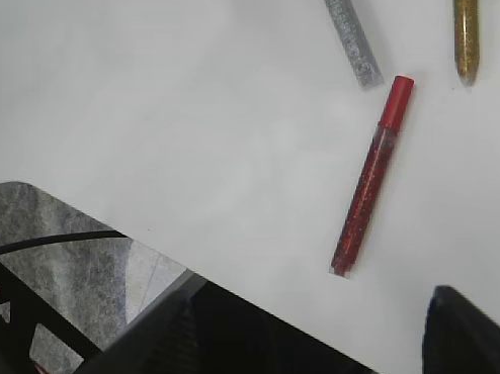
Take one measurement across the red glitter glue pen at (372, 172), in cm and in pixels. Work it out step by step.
Physical size ≈ 13.0 cm
Edges: (339, 275), (405, 76)
Size in pixels = √((405 − 339)² + (275 − 76)²) = 210 px
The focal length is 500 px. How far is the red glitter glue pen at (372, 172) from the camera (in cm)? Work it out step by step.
Depth = focal length × physical size ÷ size in pixels = 500 × 13.0 ÷ 210 = 31.0 cm
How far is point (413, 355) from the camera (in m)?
0.313
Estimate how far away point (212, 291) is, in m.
0.687
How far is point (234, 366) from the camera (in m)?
0.535
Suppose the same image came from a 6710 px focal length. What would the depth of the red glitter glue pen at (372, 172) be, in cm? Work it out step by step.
Depth = focal length × physical size ÷ size in pixels = 6710 × 13.0 ÷ 210 = 415.4 cm
